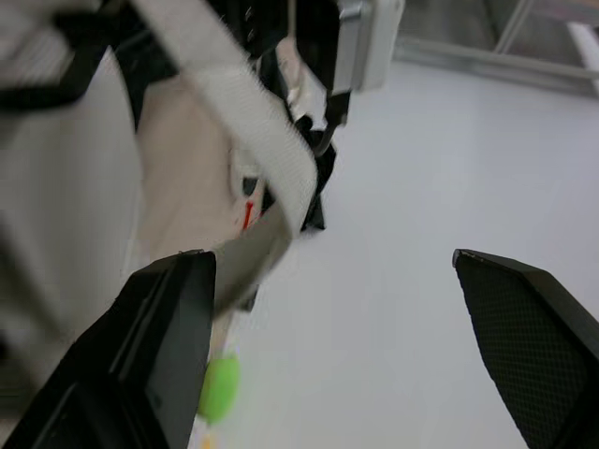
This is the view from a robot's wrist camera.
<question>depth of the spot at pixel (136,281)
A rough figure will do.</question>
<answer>Estimated at 7 centimeters.</answer>
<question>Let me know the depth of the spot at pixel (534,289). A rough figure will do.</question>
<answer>It's roughly 7 centimeters from the lens.</answer>
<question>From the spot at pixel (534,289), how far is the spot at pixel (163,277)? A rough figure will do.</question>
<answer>About 7 centimeters, straight-line.</answer>
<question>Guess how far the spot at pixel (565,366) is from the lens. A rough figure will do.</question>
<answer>Looks like 6 centimeters.</answer>
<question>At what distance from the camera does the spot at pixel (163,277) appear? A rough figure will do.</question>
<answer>Approximately 7 centimeters.</answer>
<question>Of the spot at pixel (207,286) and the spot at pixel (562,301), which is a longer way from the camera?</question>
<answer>The spot at pixel (207,286) is deeper.</answer>
